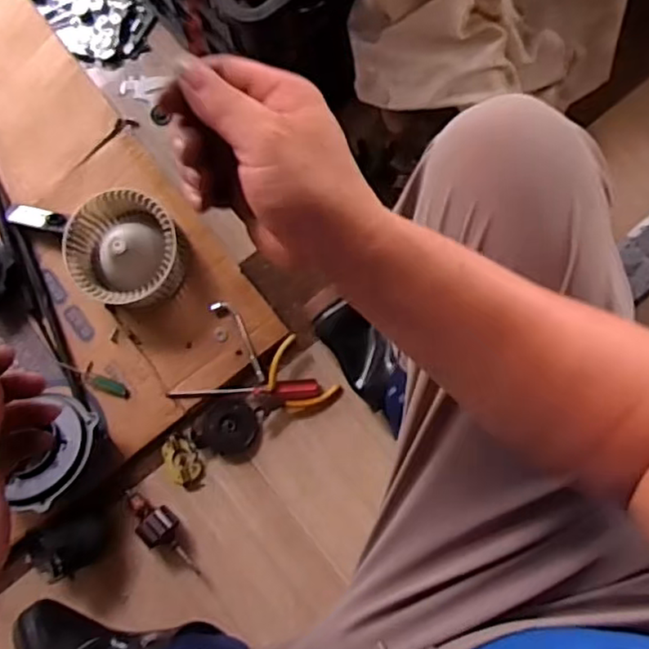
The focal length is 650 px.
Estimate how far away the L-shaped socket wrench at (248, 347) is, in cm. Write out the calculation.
Opposite edges: (211, 303), (265, 381)
True span across the view ≈ 12.2 cm
Span in the image = √((265 - 211)² + (381 - 303)²) = 95 px
Depth = focal length × true span / span in the image = 650 × 12.2 / 95 = 83.5 cm
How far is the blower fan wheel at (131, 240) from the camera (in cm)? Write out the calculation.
Opposite edges: (61, 250), (184, 250)
True span across the view ≈ 15.8 cm
Span in the image = 184 - 61 = 123 px
Depth = focal length × true span / span in the image = 650 × 15.8 / 123 = 83.5 cm
